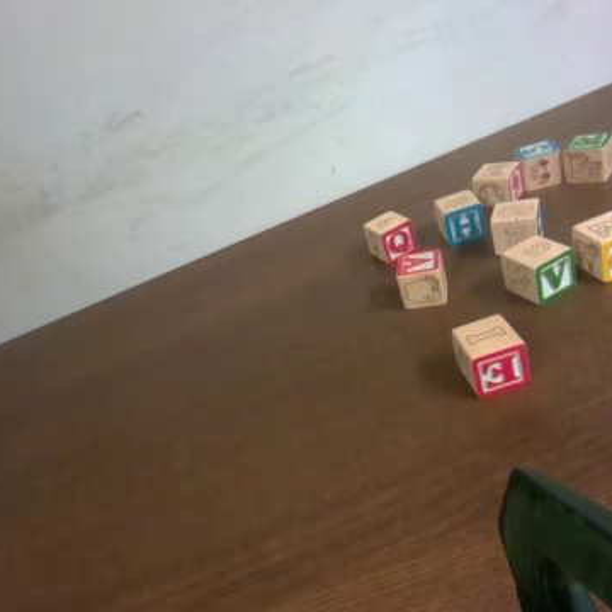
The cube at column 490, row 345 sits 25.2 centimetres from the gripper's fingertips.
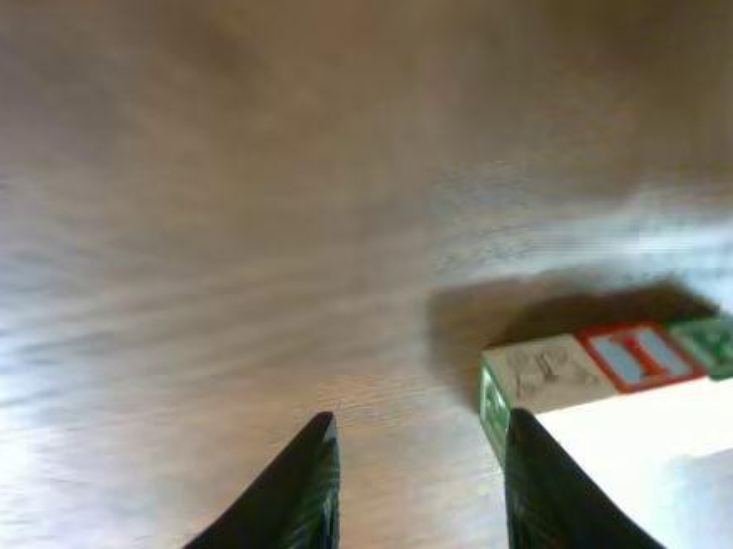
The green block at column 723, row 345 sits 12.1 centimetres from the gripper's fingertips.
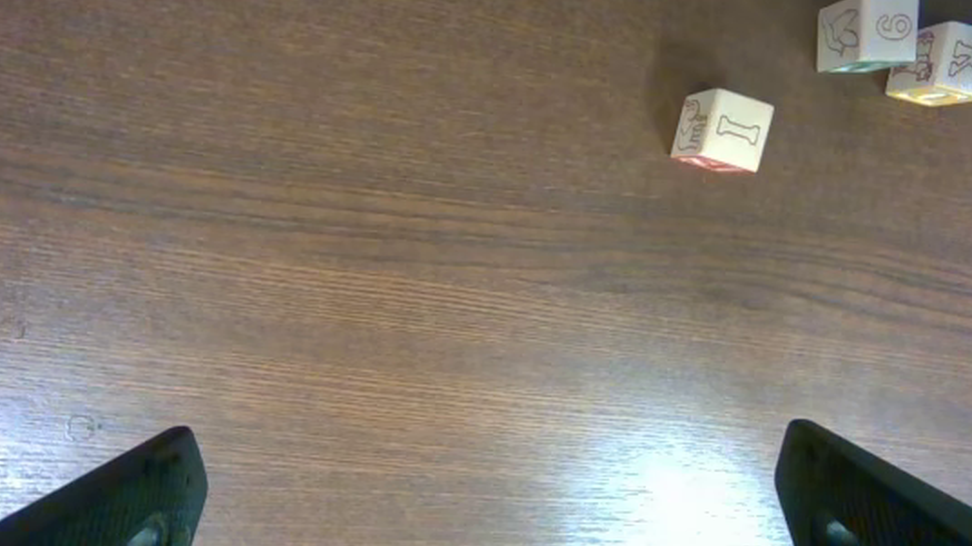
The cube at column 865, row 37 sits 27.4 centimetres from the gripper's fingertips.
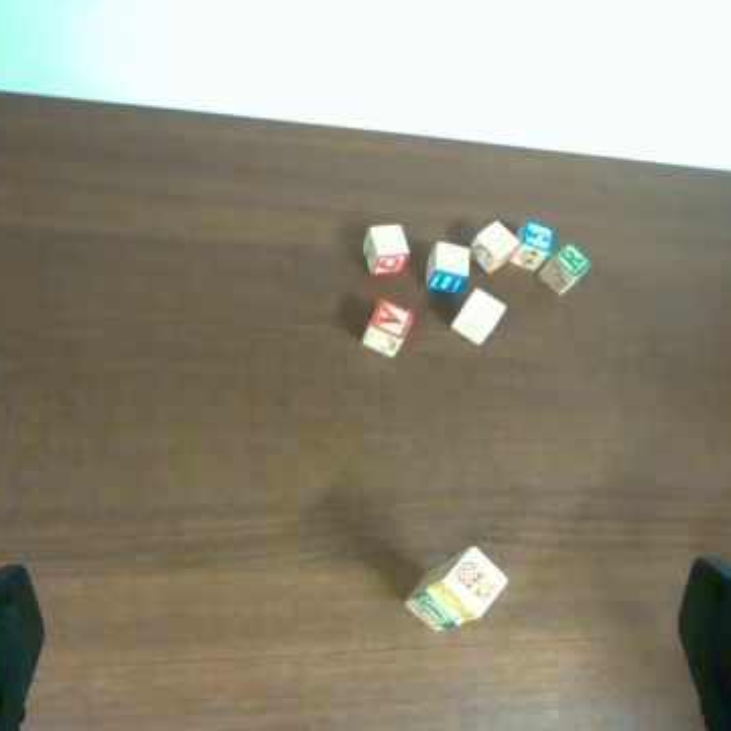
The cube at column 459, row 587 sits 31.8 centimetres from the gripper's fingertips.
